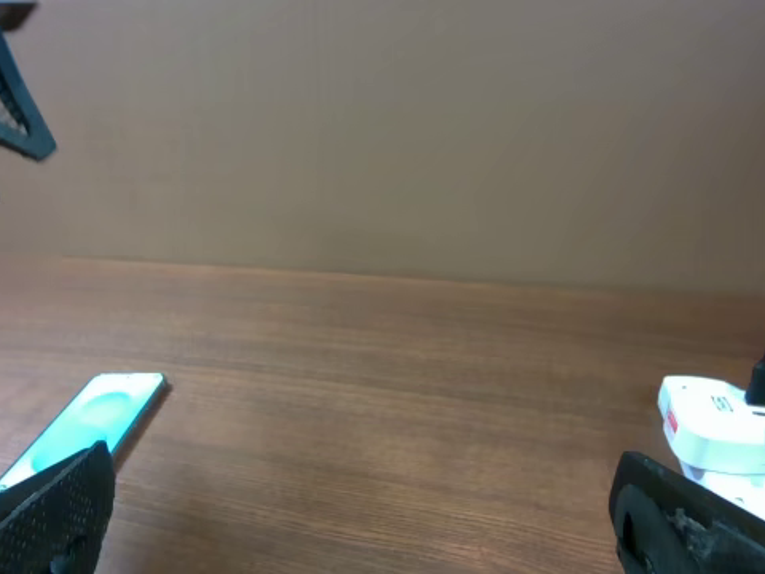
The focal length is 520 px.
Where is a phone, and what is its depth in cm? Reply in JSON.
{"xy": [118, 397], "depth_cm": 42.2}
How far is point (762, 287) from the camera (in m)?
0.552
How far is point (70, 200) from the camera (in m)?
0.714
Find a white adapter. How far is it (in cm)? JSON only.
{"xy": [730, 437], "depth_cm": 29.2}
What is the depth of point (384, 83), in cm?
55.5
